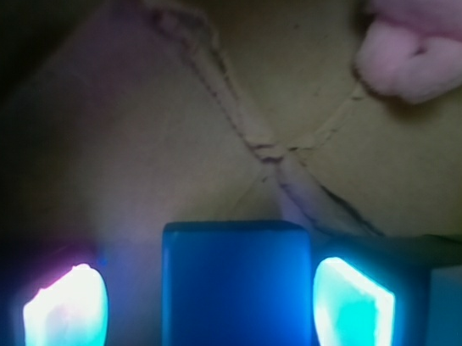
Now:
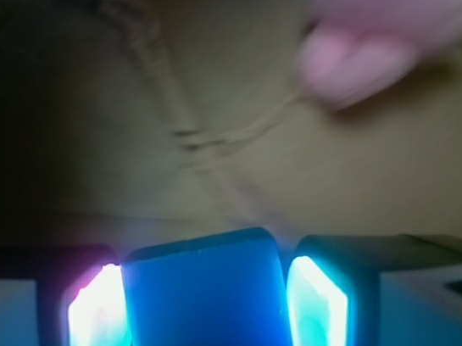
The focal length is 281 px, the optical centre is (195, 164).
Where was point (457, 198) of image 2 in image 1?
out of view
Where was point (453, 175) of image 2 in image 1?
out of view
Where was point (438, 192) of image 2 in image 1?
out of view
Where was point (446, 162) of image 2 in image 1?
out of view
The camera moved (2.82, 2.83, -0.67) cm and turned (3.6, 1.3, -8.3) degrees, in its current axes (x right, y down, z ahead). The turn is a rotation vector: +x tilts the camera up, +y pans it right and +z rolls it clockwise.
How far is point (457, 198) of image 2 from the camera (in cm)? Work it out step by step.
Same point in image 1: out of view, so can't triangulate
Estimated depth: about 8.2 cm
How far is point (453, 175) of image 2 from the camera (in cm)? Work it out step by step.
Same point in image 1: out of view, so can't triangulate
Estimated depth: about 8.4 cm
